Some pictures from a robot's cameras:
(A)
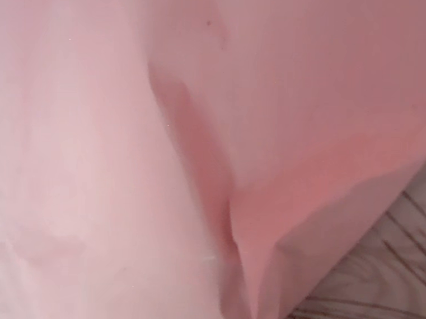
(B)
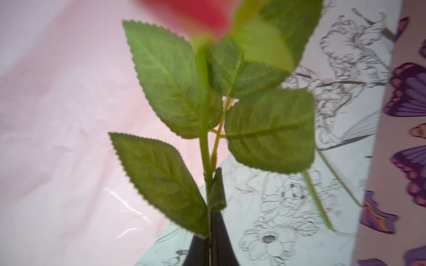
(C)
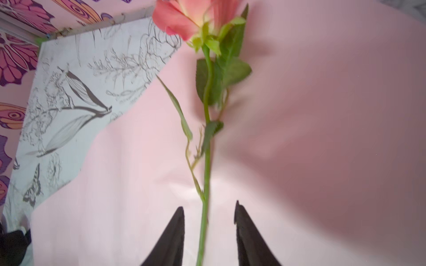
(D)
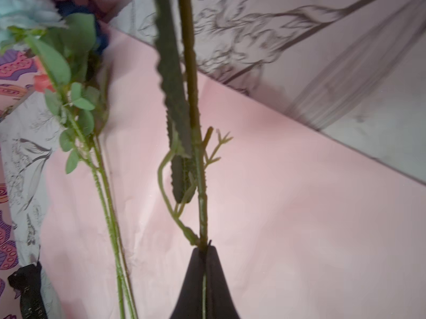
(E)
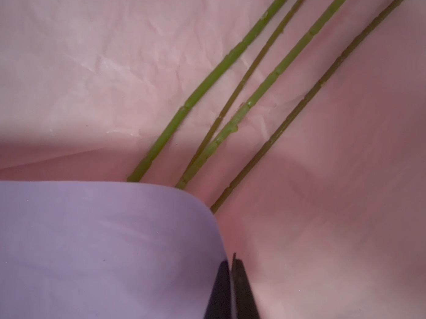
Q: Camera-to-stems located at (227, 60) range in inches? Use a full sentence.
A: The camera sees the stems located at (227, 60) at a depth of 4.9 inches.
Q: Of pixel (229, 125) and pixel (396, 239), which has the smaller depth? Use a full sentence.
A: From the camera's viewpoint, the closer of pixel (229, 125) and pixel (396, 239) is pixel (229, 125).
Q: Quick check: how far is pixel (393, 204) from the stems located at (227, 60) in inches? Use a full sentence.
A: The real-world distance between pixel (393, 204) and the stems located at (227, 60) is approximately 6.2 inches.
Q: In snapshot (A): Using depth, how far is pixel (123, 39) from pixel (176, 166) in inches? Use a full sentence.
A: A string stretched from pixel (123, 39) to pixel (176, 166) would measure 1.3 inches.
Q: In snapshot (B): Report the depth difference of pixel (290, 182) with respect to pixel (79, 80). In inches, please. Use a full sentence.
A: The difference in camera distance, pixel (290, 182) minus pixel (79, 80), is 2.2 inches.
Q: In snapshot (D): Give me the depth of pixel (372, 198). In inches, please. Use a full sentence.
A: Pixel (372, 198) lies at roughly 5.4 inches from the camera.
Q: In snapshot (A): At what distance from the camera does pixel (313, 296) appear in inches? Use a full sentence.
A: From where the picture was taken, pixel (313, 296) is about 3.5 inches away.
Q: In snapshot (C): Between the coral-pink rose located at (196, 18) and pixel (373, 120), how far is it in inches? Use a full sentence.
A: As the crow flies, pixel (373, 120) to the coral-pink rose located at (196, 18) is 5.7 inches.
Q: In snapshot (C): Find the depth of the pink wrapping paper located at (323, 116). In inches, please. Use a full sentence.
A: The z-distance from the camera to the pink wrapping paper located at (323, 116) is 4.4 inches.
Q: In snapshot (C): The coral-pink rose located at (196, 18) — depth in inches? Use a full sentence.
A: The camera's distance to the coral-pink rose located at (196, 18) comes out to 4.8 inches.
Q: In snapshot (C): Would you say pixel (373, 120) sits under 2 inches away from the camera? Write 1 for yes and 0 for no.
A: 0
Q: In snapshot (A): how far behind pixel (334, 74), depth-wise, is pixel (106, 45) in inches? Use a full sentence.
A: Along the optical axis, pixel (106, 45) lies beyond pixel (334, 74) by 1.0 inches.
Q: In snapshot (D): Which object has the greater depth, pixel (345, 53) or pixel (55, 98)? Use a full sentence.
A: Measured from the camera, the farther of pixel (345, 53) and pixel (55, 98) is pixel (55, 98).
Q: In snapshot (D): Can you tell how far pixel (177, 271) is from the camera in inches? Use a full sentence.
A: In camera coordinates, pixel (177, 271) has a depth of 9.0 inches.
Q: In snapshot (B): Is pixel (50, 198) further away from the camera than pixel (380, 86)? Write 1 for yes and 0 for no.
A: 0
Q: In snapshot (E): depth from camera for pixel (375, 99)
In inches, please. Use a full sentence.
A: Pixel (375, 99) lies at roughly 5.3 inches from the camera.
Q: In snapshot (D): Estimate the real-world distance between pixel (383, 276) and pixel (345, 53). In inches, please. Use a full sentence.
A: The actual distance between pixel (383, 276) and pixel (345, 53) is close to 6.2 inches.
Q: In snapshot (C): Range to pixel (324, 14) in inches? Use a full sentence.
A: The z-distance from the camera to pixel (324, 14) is 4.7 inches.
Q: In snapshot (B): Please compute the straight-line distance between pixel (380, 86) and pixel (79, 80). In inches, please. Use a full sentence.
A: Taking depth into account, pixel (380, 86) and pixel (79, 80) are 17.1 inches apart.
